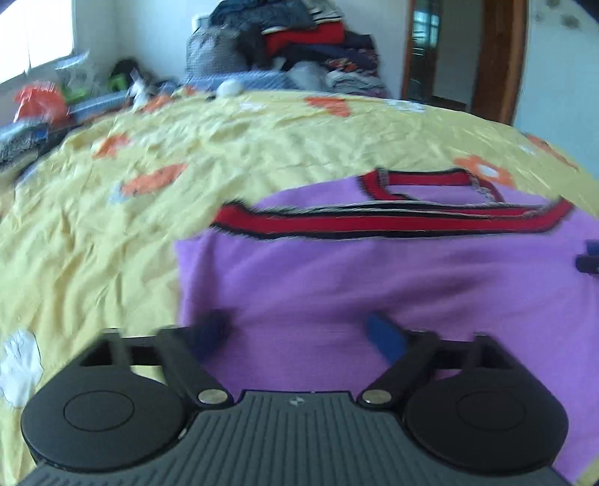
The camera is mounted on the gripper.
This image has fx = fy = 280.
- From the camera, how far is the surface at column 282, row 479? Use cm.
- around 3.8 centimeters
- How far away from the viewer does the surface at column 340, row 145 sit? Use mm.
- around 326 millimeters
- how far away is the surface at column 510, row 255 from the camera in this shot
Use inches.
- around 7.0 inches
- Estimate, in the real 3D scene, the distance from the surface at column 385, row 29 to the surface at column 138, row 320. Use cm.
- around 245.9 centimeters
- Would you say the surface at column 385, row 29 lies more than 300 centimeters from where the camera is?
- nope
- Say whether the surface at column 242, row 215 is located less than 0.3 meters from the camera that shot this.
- yep
